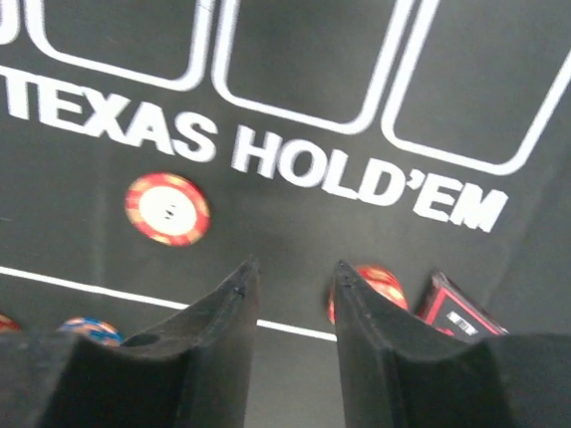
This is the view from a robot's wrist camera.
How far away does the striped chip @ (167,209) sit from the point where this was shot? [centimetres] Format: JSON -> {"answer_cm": 20.3}
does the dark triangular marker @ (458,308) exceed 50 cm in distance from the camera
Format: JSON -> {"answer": false}
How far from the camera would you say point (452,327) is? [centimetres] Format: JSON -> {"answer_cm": 22.5}
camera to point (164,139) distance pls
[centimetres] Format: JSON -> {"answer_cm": 18.9}
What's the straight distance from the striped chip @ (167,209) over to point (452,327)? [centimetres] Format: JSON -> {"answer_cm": 17.5}
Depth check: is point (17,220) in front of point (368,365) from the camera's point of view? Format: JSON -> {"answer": false}
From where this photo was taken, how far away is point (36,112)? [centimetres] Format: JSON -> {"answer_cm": 18.6}
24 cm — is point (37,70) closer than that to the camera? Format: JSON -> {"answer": true}
